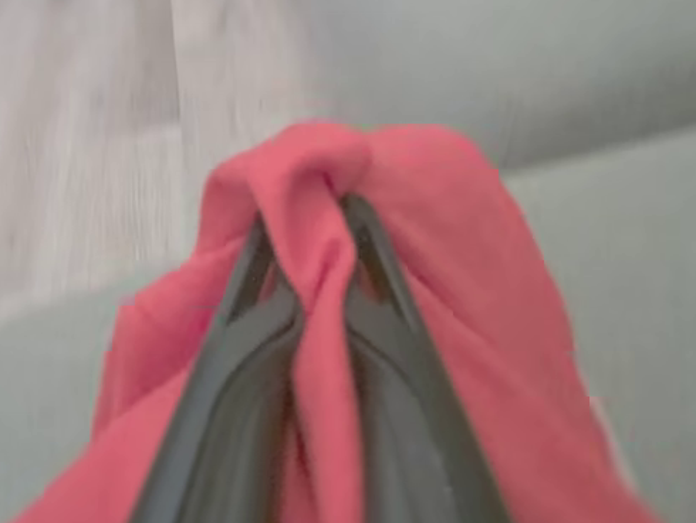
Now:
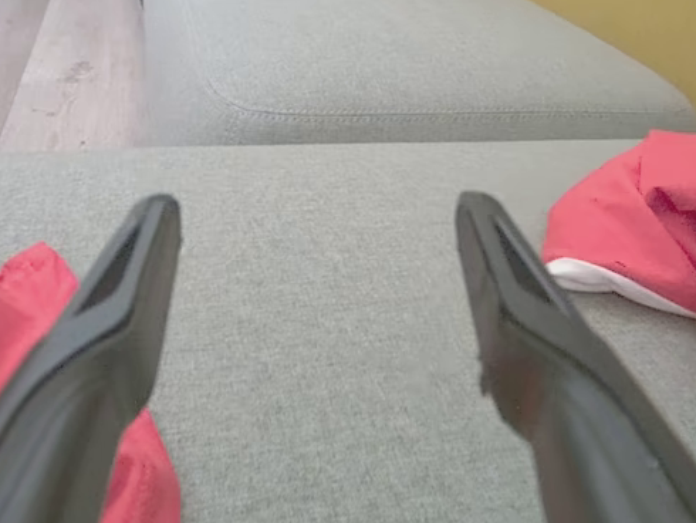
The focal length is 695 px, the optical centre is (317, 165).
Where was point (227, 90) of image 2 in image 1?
[495, 65]
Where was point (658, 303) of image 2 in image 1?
out of view
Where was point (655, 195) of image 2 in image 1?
out of view
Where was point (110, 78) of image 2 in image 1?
[260, 15]
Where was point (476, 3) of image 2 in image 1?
out of view
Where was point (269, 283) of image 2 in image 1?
out of view
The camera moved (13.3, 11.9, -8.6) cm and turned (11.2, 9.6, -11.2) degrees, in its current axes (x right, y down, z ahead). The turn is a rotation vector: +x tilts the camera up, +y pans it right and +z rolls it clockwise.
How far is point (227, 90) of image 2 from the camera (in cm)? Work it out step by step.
Match in image 1: (495, 65)
Lens distortion: small
Corrected for the turn = (495, 65) rotated by (-11.2, -9.6, 11.2) degrees = (377, 226)
Parallax in x = 377 - 227 = 150 px
Pixels from centre = 377 - 317 = 60 px
Depth = (focal length · move right - pixels from centre · move ahead) / parallax = (695 · 13.3 - 60 · (-8.6)) / 150 = (9243.5 - (-516)) / 150 = 9759.5 / 150 = 65.1 cm
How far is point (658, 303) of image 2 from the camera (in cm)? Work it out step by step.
Match in image 1: out of view, so can't triangulate
Depth ≈ 30.2 cm
